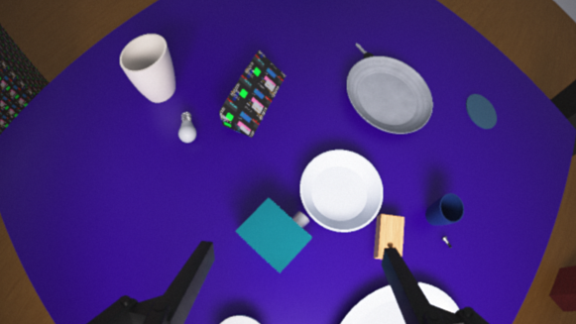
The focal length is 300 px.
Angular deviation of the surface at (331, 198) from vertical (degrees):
90 deg
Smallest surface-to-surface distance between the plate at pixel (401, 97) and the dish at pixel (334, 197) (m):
0.064 metres
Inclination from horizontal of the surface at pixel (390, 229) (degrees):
0 deg
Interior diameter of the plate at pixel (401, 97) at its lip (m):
0.170 metres
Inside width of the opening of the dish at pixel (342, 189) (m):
0.123 metres
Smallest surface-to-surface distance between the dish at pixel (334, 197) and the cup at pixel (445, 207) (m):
0.086 metres
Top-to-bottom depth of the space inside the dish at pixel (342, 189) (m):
0.021 metres
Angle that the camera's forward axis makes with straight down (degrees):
21 deg
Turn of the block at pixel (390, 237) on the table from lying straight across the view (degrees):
81 deg
